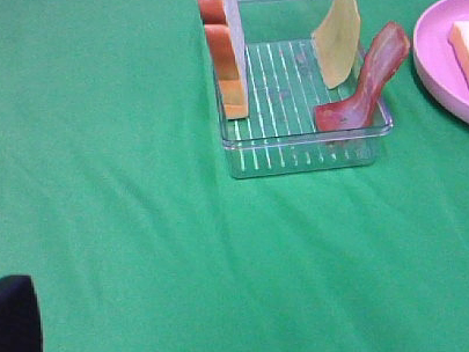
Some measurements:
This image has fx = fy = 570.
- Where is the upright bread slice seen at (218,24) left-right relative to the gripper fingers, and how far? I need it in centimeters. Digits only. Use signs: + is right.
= -3.2
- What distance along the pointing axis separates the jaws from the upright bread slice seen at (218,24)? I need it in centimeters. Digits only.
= 34.1
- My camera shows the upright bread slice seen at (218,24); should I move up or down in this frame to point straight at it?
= up
